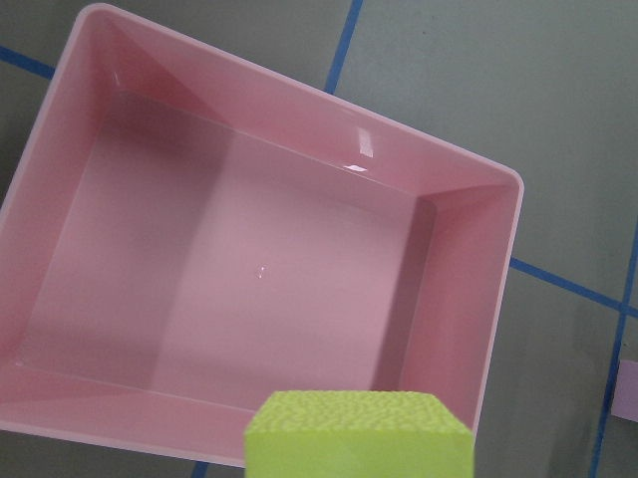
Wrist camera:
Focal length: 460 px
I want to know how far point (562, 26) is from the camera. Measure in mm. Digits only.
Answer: 522
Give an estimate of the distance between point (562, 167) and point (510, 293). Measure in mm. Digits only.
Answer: 155
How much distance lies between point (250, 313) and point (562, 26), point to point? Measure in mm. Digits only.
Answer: 471
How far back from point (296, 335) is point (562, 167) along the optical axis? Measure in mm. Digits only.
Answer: 109
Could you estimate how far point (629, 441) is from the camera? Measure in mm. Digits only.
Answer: 508
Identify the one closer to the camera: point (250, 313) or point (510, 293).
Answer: point (250, 313)
